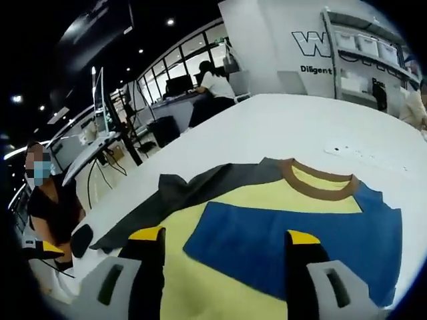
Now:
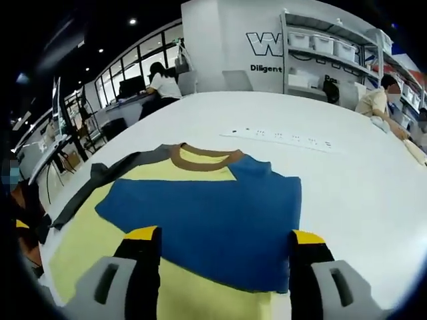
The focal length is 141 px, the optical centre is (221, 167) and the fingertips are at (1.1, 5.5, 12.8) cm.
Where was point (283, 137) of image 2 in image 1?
[377, 160]
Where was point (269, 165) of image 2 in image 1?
[381, 195]
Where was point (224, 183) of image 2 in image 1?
[352, 216]
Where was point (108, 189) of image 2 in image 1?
[197, 217]
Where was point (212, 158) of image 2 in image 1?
[331, 183]
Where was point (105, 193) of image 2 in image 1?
[192, 223]
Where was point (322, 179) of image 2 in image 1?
out of view
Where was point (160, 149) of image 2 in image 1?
[265, 164]
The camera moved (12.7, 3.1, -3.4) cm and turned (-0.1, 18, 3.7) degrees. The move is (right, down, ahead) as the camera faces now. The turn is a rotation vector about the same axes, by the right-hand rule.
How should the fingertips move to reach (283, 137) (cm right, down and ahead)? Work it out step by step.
Match in image 1: (377, 160)
Lens distortion: too large to triangulate
Estimated depth: about 28.3 cm
Right of the camera: about 13.8 cm
Down from the camera: about -6.5 cm
From the fingertips = (right, down, depth) - fingertips = (13.8, -6.5, 28.3) - (1.1, 5.5, 12.8) = (12.7, -12.0, 15.5) cm
Between the fingers? no
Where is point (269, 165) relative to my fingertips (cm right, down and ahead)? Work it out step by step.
Match in image 1: (381, 195)
Lens distortion: too large to triangulate
Estimated depth: about 20.5 cm
Right of the camera: about 7.4 cm
Down from the camera: about -0.2 cm
From the fingertips = (right, down, depth) - fingertips = (7.4, -0.2, 20.5) - (1.1, 5.5, 12.8) = (6.3, -5.7, 7.7) cm
Between the fingers? no
